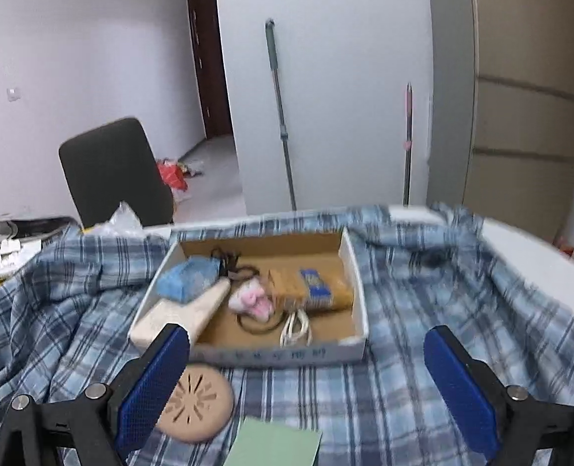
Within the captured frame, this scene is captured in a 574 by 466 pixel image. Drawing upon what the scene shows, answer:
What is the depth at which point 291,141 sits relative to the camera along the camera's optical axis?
140.6 centimetres

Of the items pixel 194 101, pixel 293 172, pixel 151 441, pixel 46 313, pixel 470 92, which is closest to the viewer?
pixel 151 441

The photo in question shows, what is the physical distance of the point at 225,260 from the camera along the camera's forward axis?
40.5 cm

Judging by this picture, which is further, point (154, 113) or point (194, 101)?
point (194, 101)

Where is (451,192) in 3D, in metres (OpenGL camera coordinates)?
(0.659, 0.169, -1.092)

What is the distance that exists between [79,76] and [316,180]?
6.326 feet

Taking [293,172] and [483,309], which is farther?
[293,172]

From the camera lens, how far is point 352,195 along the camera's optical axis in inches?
59.66

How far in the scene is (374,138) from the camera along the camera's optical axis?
1.35 meters

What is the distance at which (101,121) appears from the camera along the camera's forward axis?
199.8 centimetres

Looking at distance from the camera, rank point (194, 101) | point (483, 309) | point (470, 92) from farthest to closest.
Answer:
point (194, 101)
point (470, 92)
point (483, 309)

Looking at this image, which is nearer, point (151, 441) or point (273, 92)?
point (151, 441)

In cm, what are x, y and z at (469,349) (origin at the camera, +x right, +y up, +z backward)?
(18.8, -12.0, -25.8)

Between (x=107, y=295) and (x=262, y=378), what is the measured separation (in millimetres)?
266

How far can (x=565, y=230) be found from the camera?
38.24 inches

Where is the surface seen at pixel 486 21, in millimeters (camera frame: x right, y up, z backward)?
(591, 656, -609)

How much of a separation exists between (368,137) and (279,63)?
53.9 centimetres

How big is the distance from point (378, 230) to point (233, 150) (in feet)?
11.09

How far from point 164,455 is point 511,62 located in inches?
46.94

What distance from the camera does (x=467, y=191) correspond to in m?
0.94

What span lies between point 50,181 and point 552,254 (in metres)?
2.30

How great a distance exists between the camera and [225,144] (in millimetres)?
3830

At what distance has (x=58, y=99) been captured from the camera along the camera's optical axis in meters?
1.50
